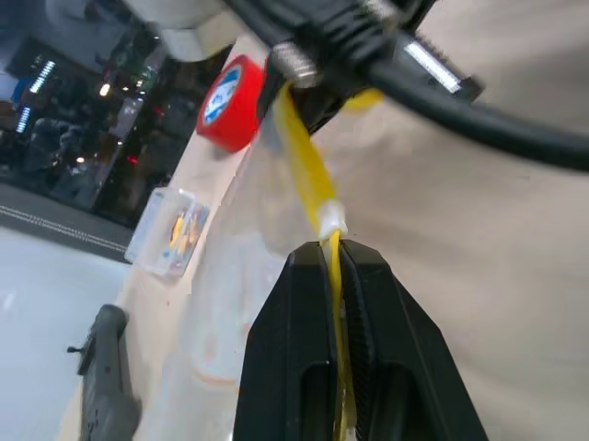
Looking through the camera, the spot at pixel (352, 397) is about 7 centimetres away.
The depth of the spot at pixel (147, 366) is 41 centimetres.
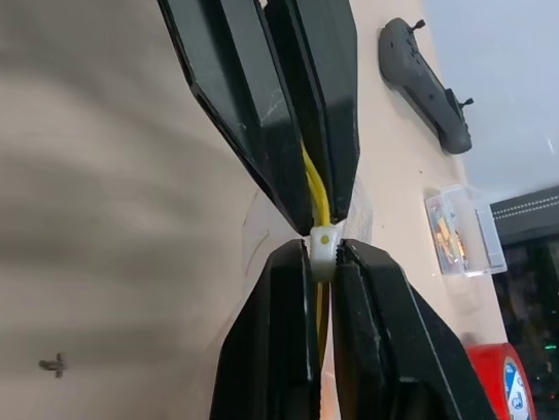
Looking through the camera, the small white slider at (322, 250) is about 8 centimetres away.
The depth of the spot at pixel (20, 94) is 15 centimetres.
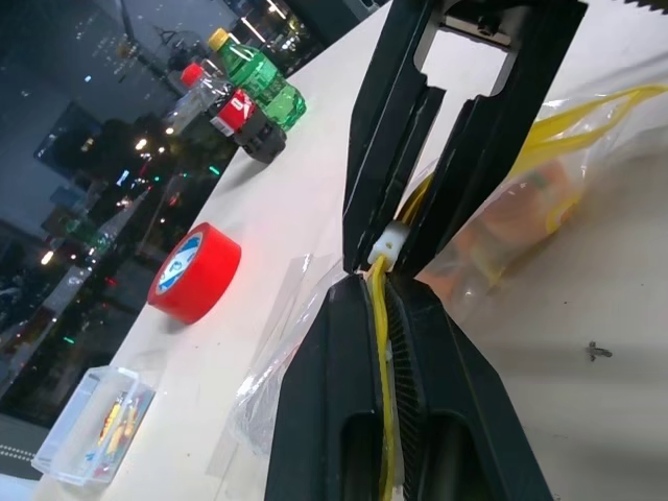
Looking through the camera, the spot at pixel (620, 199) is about 17 centimetres away.
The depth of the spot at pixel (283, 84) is 58 centimetres.
